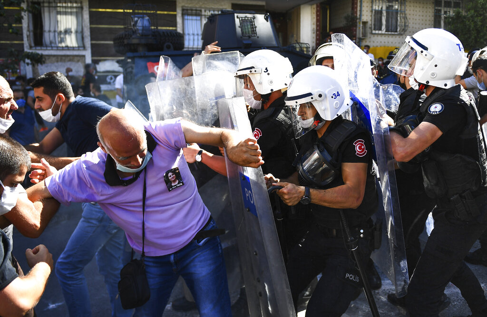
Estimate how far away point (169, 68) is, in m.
3.061
